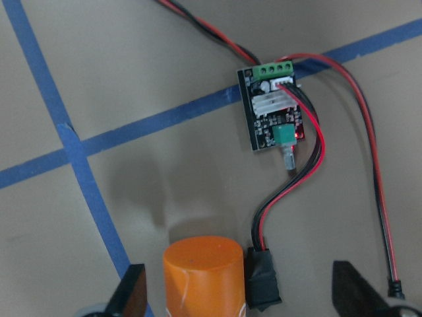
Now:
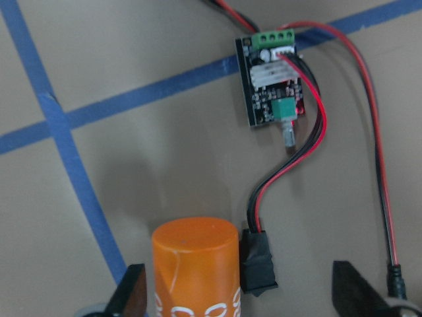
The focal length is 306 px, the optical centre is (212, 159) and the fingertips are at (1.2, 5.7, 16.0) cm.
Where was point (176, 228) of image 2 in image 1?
[185, 247]
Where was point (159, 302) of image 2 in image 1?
[170, 316]
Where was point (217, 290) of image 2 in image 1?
[224, 307]
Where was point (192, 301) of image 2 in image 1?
out of view
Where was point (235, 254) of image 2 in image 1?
[241, 272]
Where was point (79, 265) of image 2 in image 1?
[95, 281]
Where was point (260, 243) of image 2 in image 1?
[264, 260]
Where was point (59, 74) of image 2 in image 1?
[76, 106]
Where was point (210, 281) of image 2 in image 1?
[217, 299]
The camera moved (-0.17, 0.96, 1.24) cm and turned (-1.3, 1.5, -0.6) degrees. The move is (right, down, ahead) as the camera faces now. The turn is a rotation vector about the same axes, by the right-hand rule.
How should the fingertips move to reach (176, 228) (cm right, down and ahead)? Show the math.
Same point in image 1: (185, 247)
Lens distortion: small
Corrected for the turn = (185, 247) rotated by (1.3, -1.5, 0.6) degrees = (176, 239)
Disparity in y = 239 - 228 = 11 px
Pixels from centre = 239 - 159 = 80 px
Depth = (focal length · move down - pixels from centre · move ahead) / disparity = (306 · 0.96 - 80 · 1.24) / 11 = (293.76 - 99.2) / 11 = 194.56 / 11 = 17.7 cm
Right of the camera = (x - centre x) · depth / focal length = (176 - 212) · 17.7 / 306 = -2.1 cm
Down from the camera = (y - centre y) · depth / focal length = (228 - 159) · 17.7 / 306 = 4.0 cm
Offset = (right, down, depth) - fingertips = (-2.1, 4.0, 17.7) - (1.2, 5.7, 16.0) = (-3.3, -1.7, 1.7) cm
Would closing now pinch that exact spot? no
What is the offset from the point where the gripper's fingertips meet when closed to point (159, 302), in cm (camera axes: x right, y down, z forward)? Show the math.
Same point in image 1: (170, 316)
Lens distortion: small
Corrected for the turn = (170, 316) rotated by (1.3, -1.5, 0.6) degrees = (161, 307)
Disparity in y = 307 - 302 = 5 px, too small to triangulate
Estimated depth ≈ 15.6 cm
Right of the camera = (x - centre x) · depth / focal length = (159 - 212) · 15.6 / 306 = -2.7 cm
Down from the camera = (y - centre y) · depth / focal length = (302 - 159) · 15.6 / 306 = 7.3 cm
Offset = (right, down, depth) - fingertips = (-2.7, 7.3, 15.6) - (1.2, 5.7, 16.0) = (-3.9, 1.6, -0.4) cm
Would closing now pinch that exact spot? maybe
